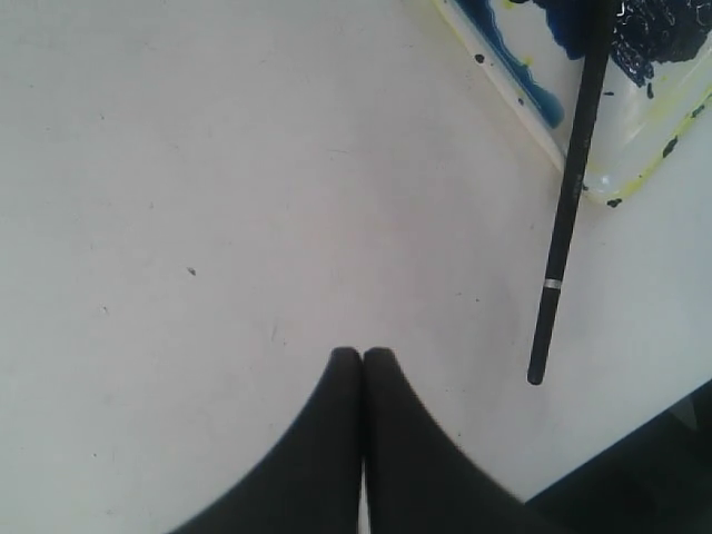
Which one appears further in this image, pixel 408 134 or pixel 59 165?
pixel 408 134

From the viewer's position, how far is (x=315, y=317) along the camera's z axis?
0.283m

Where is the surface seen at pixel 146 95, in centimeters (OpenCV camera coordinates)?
(-9.5, -6.7, 25.3)

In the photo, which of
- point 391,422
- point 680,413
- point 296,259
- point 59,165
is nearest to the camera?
point 391,422

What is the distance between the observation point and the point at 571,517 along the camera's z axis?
0.343m

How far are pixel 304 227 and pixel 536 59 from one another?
166mm

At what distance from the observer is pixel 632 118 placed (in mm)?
340

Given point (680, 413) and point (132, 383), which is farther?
point (680, 413)

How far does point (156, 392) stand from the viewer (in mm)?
260

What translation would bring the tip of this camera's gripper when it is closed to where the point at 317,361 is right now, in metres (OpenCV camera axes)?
(-0.021, 0.030, 0.165)

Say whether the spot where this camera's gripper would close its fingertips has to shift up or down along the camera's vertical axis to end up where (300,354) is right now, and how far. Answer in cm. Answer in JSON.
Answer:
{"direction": "down", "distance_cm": 2.6}

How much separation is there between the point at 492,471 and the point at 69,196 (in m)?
0.268

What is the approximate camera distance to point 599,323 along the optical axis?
13.45 inches

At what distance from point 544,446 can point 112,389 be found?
0.245 m

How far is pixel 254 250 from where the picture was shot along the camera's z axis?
272mm

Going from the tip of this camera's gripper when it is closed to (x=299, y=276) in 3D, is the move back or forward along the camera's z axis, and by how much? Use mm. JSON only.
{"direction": "forward", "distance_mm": 160}

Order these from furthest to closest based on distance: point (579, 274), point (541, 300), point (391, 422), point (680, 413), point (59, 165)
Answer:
1. point (680, 413)
2. point (579, 274)
3. point (541, 300)
4. point (59, 165)
5. point (391, 422)

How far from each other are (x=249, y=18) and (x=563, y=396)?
0.278 metres

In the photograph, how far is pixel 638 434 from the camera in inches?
14.02

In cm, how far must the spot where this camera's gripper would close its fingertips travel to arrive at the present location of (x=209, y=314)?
16.4

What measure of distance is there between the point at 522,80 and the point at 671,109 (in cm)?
10.8

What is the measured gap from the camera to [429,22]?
0.297 metres

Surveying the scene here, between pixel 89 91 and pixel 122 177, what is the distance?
0.040 m

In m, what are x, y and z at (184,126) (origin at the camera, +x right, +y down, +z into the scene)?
(-0.080, -0.055, 0.259)

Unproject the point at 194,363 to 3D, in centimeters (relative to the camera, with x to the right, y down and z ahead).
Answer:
(-7.7, 5.8, 26.5)

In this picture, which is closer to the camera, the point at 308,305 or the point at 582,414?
the point at 308,305

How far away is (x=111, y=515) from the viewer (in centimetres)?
25.6
